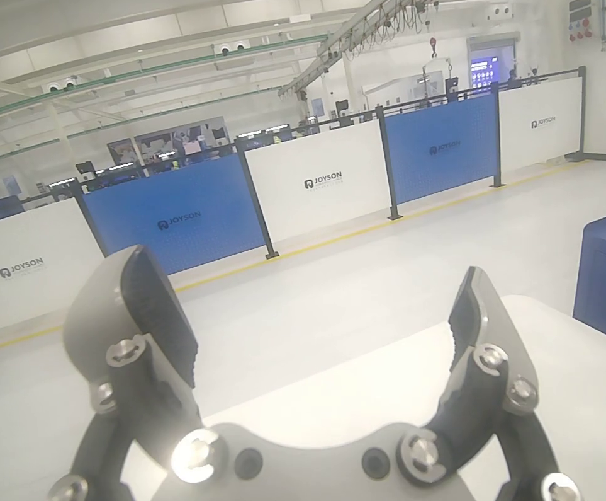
Question: Is the spot at pixel (444, 289) in front of the spot at pixel (73, 332), as seen from the camera?
Answer: no

Question: closer one? the spot at pixel (191, 294) / the spot at pixel (107, 89)
Answer: the spot at pixel (191, 294)

Question: Which is closest to the camera between the spot at pixel (311, 393) and the spot at pixel (309, 141)?
Answer: the spot at pixel (311, 393)

Question: please estimate depth for the spot at pixel (357, 279)
Answer: 2.33 metres

Question: Determine the distance from the spot at pixel (107, 89) to the spot at pixel (357, 279).
Answer: 4.90 metres

Question: How far from the spot at pixel (309, 141) is the spot at pixel (191, 294)?
Answer: 1.80 metres

